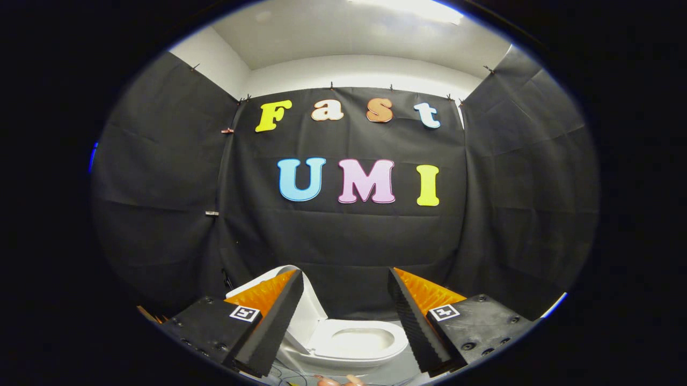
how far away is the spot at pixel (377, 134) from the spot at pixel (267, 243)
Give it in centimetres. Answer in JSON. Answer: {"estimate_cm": 103.4}
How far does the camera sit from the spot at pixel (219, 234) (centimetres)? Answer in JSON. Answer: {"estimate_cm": 92.0}
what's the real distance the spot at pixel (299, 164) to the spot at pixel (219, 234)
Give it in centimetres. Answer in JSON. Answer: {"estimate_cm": 76.2}
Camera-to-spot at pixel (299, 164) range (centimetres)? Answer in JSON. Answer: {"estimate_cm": 102.0}
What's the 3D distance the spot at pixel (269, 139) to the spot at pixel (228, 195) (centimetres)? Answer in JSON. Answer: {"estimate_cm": 52.1}
